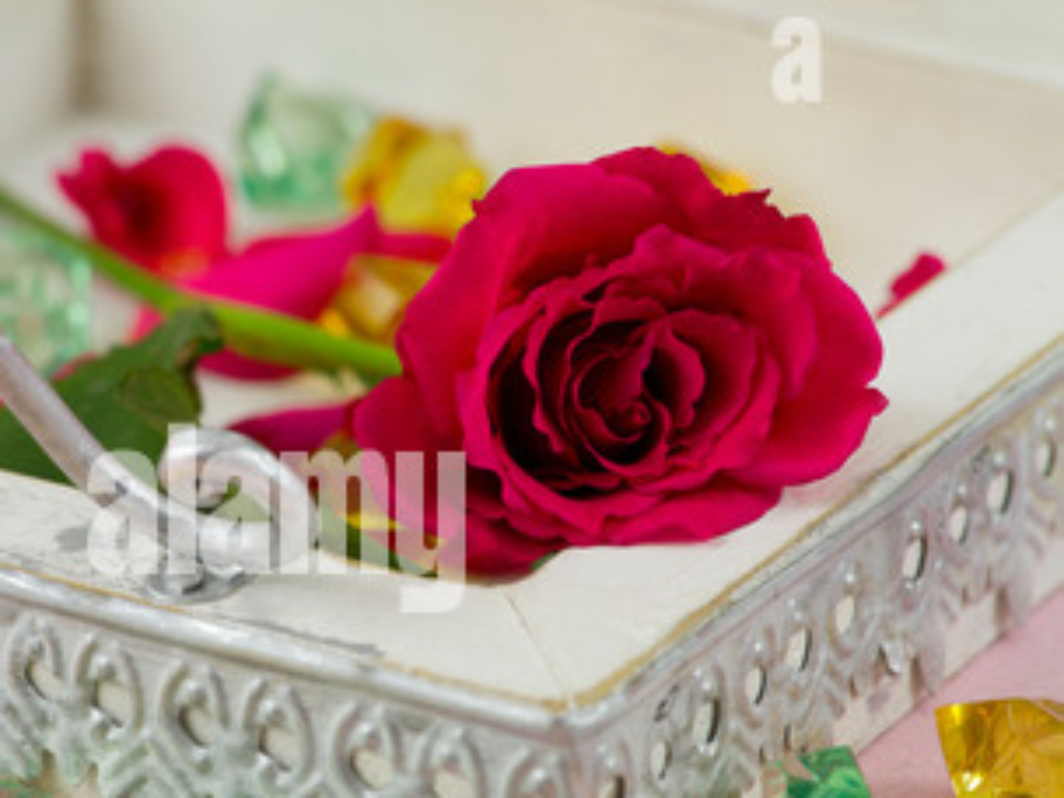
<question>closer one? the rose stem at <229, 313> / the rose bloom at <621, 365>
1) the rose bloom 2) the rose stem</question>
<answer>1) the rose bloom</answer>
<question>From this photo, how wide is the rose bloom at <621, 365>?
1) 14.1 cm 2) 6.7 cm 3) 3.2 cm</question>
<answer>2) 6.7 cm</answer>
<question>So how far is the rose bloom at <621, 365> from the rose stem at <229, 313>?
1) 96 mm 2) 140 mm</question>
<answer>2) 140 mm</answer>
